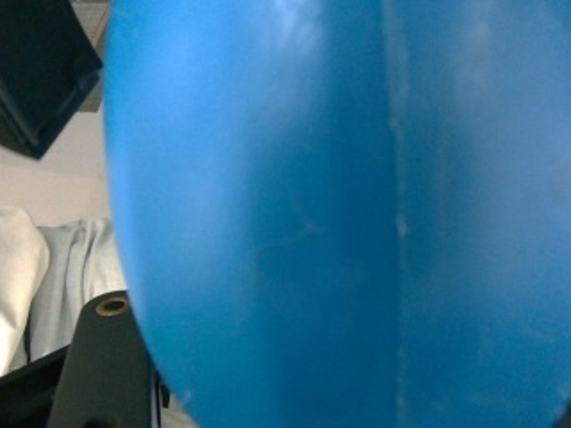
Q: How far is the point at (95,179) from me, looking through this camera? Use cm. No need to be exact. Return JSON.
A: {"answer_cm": 114}
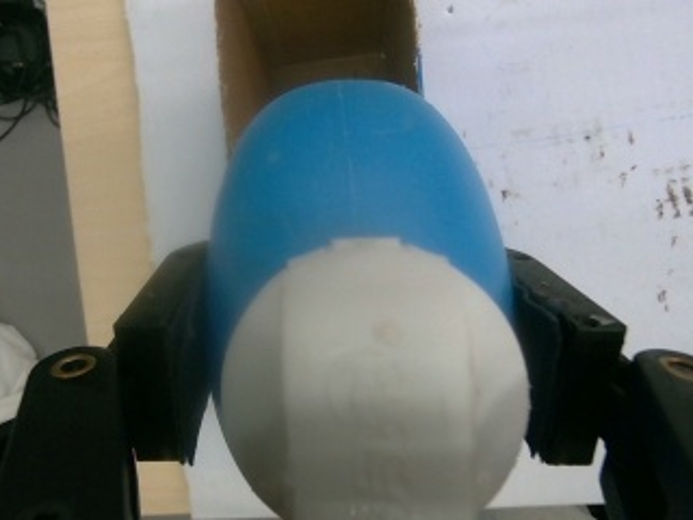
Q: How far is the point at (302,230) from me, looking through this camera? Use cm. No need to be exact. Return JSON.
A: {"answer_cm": 8}
